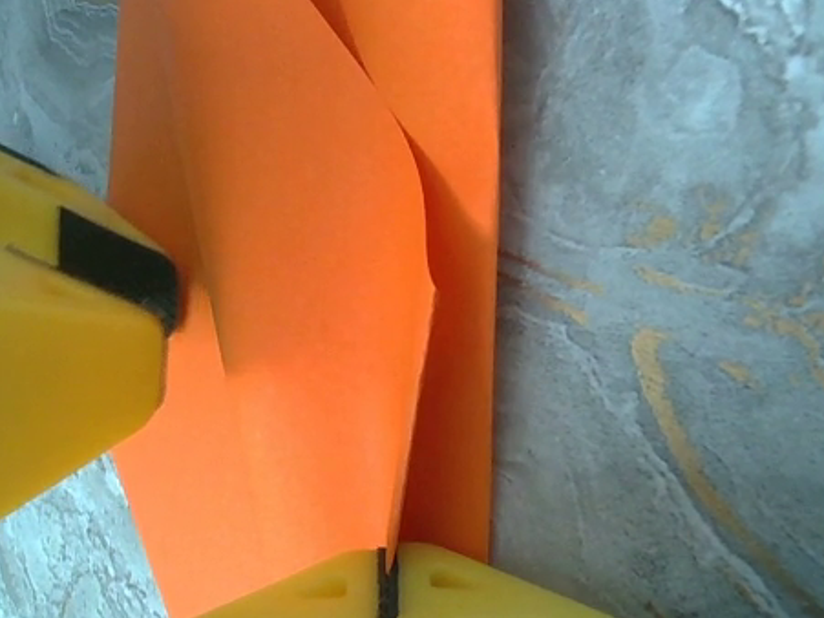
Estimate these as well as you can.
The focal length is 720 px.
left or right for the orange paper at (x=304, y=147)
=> I'm going with left.
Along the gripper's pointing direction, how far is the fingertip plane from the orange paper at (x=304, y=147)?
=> That'd be 30 millimetres.
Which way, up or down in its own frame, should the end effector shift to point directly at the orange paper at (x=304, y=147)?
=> It's up in the gripper's frame.
